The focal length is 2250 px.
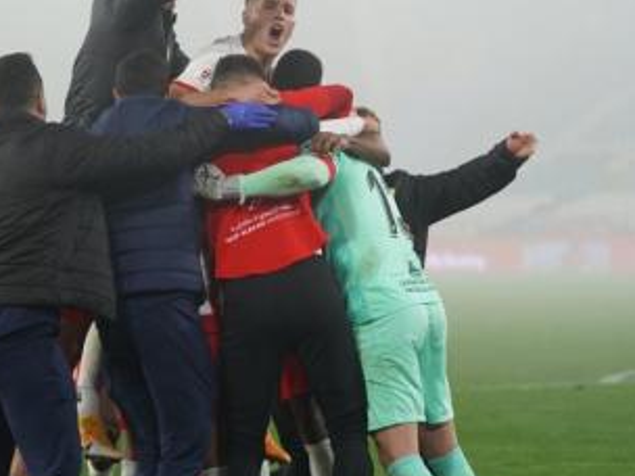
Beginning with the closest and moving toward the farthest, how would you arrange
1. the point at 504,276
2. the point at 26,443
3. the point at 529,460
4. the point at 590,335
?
the point at 26,443, the point at 529,460, the point at 590,335, the point at 504,276

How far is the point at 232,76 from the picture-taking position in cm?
751

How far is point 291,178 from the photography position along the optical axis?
23.7 ft

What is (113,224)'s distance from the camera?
734 cm

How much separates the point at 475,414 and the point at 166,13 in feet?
28.2

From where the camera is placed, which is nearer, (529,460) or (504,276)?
(529,460)

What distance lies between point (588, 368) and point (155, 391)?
14.4m

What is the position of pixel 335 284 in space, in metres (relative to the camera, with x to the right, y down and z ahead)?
(0.06, 0.16, 7.42)

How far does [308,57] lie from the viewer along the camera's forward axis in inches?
317

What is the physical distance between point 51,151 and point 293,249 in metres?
0.86

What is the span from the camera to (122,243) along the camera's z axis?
7315 mm

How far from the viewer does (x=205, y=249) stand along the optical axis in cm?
757

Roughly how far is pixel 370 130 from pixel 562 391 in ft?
35.9

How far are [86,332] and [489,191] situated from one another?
1.72 m

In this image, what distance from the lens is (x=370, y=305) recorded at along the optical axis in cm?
747

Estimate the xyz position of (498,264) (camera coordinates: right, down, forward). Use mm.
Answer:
(5297, 766, 66037)

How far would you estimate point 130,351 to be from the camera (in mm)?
7454

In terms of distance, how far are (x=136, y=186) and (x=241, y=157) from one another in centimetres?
42

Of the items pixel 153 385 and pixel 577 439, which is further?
pixel 577 439

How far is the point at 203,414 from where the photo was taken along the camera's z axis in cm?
734

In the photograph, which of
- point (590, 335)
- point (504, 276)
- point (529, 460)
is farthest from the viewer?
point (504, 276)

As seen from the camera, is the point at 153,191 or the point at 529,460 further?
the point at 529,460

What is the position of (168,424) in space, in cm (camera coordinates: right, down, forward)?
(-49, 61, 735)
